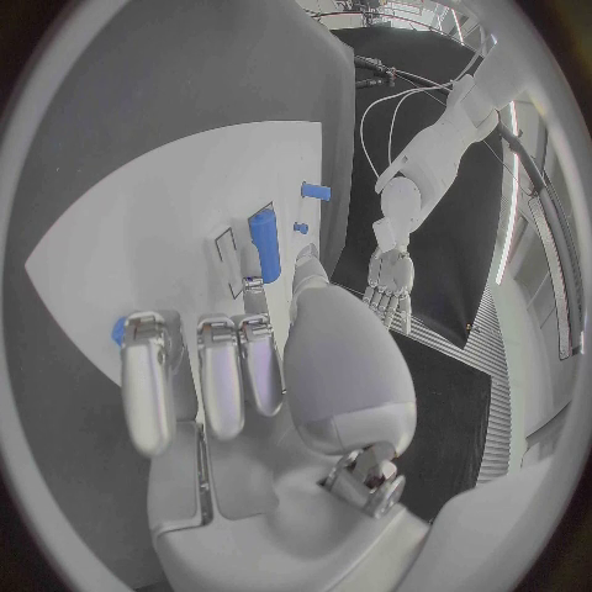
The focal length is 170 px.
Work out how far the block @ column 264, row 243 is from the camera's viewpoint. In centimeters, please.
15.7 cm
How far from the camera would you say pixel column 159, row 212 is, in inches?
3.3 in
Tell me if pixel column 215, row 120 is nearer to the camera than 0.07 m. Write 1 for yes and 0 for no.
0
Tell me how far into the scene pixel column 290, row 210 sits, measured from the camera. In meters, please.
0.228 m
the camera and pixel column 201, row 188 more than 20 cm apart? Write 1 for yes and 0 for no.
0
